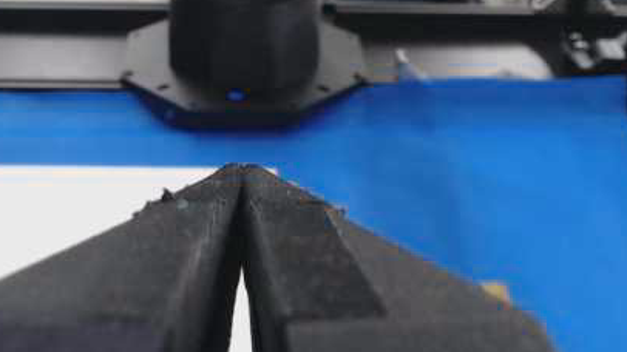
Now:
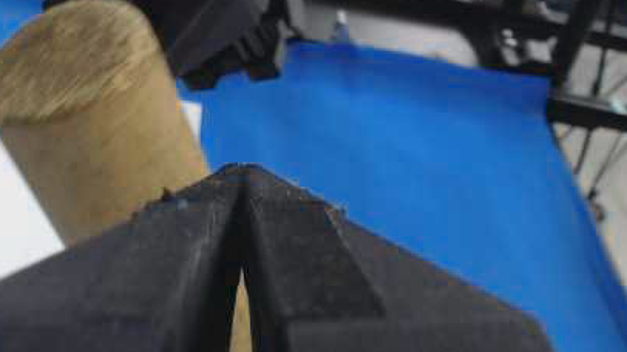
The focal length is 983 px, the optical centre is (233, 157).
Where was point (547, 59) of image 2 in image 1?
[621, 55]
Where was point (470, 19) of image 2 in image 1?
[533, 31]
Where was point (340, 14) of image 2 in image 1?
[399, 53]
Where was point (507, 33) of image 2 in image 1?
[575, 36]
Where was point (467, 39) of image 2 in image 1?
[534, 51]
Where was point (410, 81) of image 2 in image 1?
[482, 104]
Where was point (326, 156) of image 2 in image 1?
[409, 196]
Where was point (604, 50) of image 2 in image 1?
out of view
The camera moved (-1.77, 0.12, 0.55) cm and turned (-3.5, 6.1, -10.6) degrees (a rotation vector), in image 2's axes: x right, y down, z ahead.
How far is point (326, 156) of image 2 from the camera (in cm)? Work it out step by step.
In image 1: (409, 196)
Lens distortion: small
Without the rotation = (409, 196) rotated by (3.5, -6.1, 10.6) degrees = (299, 158)
Parallax in x = 299 - 326 = -27 px
Pixels from centre = 299 - 233 = 66 px
Depth = (focal length · move right - pixels from centre · move ahead) / parallax = (983 · (-1.77) - 66 · 0.55) / (-27) = (-1739.91 - 36.3) / (-27) = -1776.21 / (-27) = 65.8 cm
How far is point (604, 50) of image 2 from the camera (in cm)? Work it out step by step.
In image 1: out of view, so can't triangulate
Depth by eye ≈ 86.8 cm
